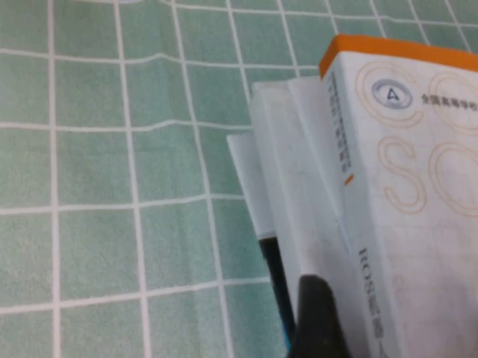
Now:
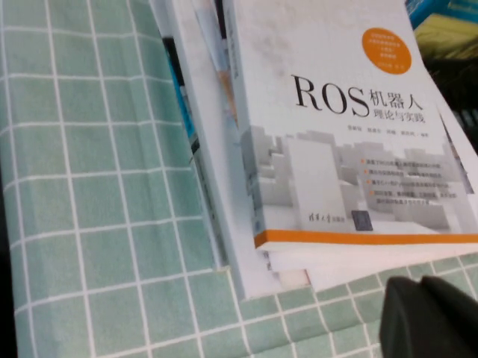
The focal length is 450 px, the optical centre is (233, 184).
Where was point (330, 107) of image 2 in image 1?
out of view
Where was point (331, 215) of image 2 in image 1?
out of view
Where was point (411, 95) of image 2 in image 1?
out of view
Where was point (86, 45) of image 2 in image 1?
[120, 227]
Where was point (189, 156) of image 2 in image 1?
out of view
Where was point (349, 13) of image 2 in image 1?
out of view
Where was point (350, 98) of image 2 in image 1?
out of view
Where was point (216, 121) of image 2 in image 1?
out of view
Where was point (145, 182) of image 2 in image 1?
out of view
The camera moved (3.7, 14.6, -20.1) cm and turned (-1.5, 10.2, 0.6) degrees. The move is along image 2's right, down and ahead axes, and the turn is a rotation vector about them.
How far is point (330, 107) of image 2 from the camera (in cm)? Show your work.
Match in image 1: out of view, so can't triangulate
Depth by eye ≈ 35.2 cm
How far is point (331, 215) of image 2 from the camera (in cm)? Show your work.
Match in image 1: out of view, so can't triangulate
Depth by eye ≈ 30.5 cm
